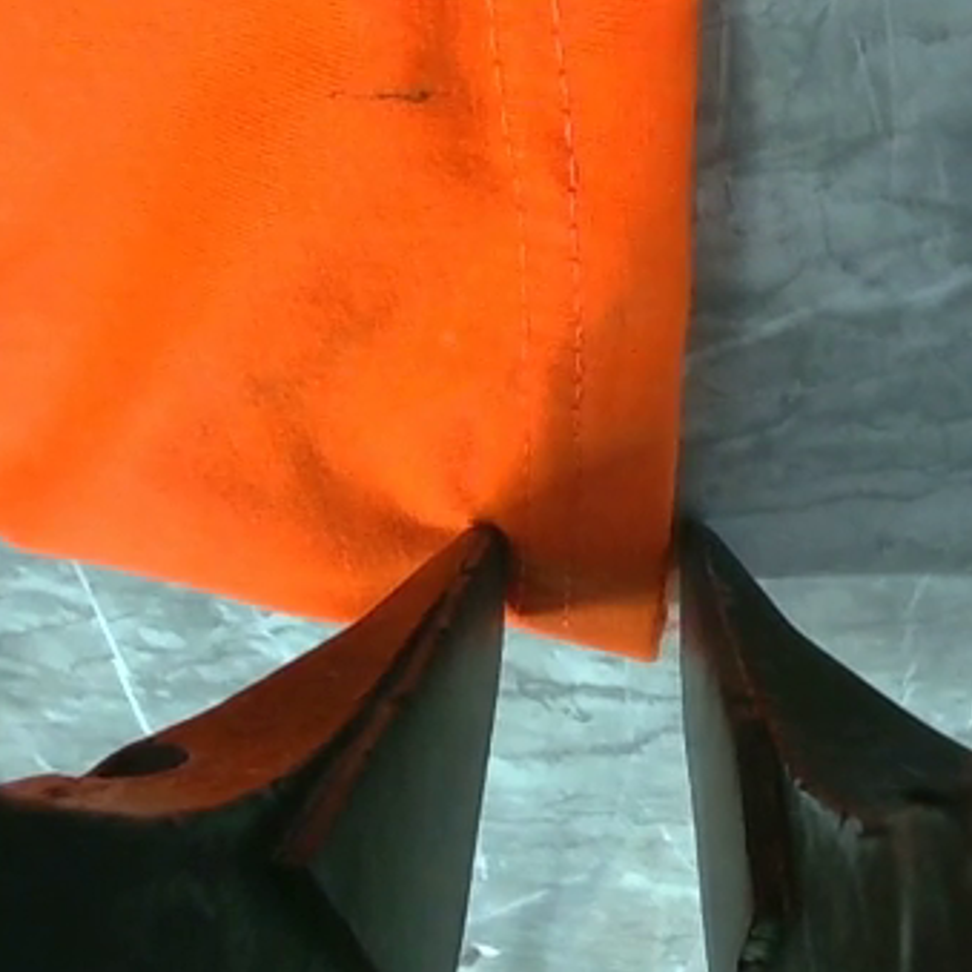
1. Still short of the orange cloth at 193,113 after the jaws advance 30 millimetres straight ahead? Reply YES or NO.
NO
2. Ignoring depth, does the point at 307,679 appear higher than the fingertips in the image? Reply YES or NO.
NO
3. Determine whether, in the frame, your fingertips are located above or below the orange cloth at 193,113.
below
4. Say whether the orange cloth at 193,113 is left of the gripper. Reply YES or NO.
YES
